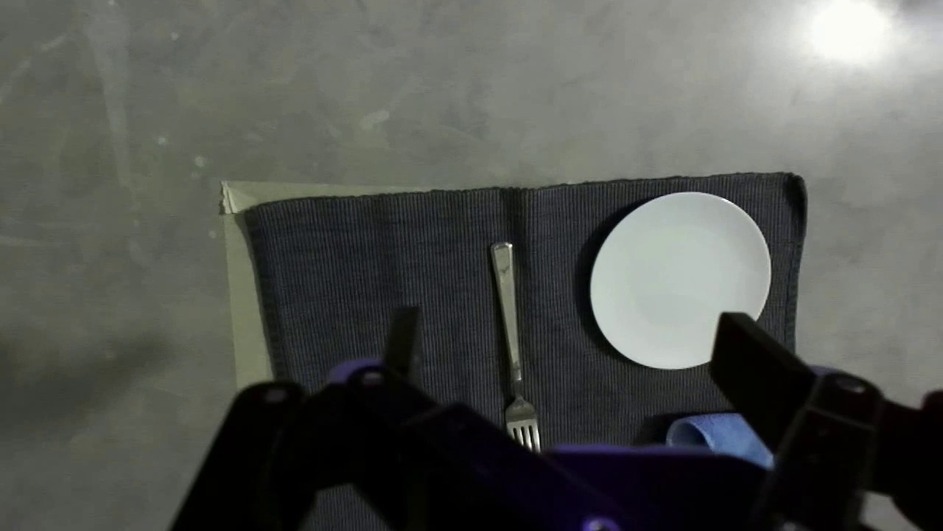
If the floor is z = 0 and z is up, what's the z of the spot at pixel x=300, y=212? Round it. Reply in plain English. Relative to the floor, the height of the spot at pixel x=300, y=212 is 0 cm.
